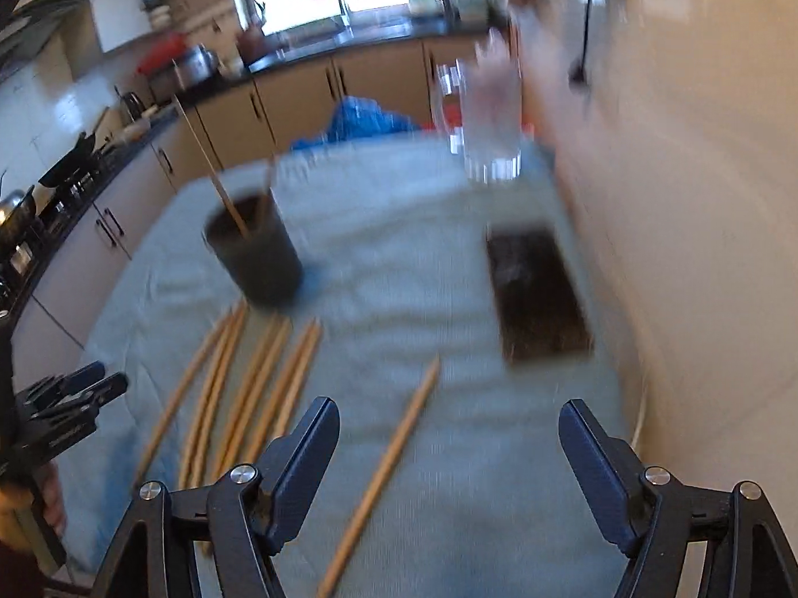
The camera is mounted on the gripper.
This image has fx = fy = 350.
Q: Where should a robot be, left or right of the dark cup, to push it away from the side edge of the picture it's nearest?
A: left
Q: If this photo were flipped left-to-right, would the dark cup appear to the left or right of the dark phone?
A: right
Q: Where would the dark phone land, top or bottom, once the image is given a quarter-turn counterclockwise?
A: top
